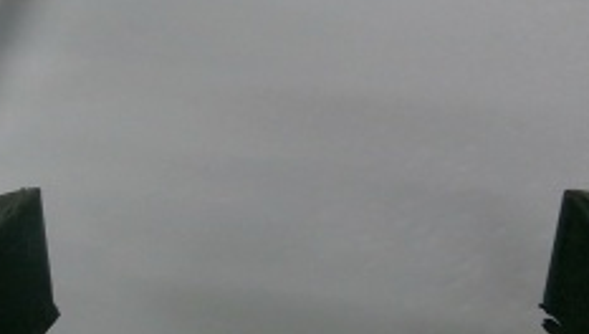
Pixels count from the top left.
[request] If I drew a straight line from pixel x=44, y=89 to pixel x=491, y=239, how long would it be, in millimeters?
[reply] 133 millimeters
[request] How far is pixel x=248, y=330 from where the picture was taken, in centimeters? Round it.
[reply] 12 centimeters
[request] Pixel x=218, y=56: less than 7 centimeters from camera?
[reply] Nope
